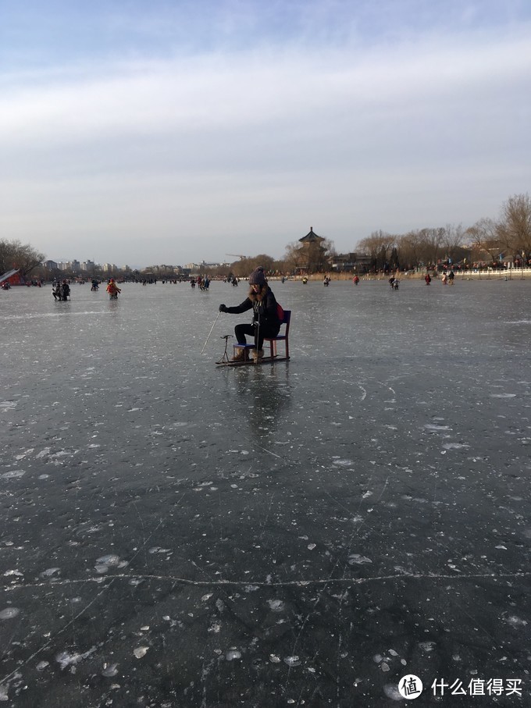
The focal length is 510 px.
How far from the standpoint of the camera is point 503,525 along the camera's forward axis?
9.68 feet

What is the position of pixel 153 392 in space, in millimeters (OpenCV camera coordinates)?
(-1431, 489, 6484)

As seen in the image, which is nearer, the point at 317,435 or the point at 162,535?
the point at 162,535

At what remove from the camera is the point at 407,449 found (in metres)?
4.23

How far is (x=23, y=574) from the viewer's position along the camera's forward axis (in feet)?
8.50

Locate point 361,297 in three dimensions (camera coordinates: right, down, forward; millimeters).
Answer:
(6217, -3705, 33000)

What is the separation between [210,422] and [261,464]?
1.30m

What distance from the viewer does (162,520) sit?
10.2 ft

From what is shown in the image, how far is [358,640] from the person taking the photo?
2.08 meters

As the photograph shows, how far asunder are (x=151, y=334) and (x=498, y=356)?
8.27m

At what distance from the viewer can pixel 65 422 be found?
204 inches

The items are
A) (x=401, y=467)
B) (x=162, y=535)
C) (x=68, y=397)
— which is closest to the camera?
(x=162, y=535)

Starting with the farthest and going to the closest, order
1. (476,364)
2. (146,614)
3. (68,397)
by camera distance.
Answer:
1. (476,364)
2. (68,397)
3. (146,614)

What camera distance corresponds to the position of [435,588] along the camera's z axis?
94.4 inches

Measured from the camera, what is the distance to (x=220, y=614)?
225 centimetres

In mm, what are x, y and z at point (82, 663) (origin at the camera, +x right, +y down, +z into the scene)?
(-723, 1223, 2004)

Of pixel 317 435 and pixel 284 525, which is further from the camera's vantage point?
pixel 317 435

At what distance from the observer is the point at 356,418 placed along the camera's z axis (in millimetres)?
5137

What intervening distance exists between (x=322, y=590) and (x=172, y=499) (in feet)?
4.31

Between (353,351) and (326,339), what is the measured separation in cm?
206

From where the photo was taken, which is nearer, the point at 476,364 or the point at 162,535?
the point at 162,535

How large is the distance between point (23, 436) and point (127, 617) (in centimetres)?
302

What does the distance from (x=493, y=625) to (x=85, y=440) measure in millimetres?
3603
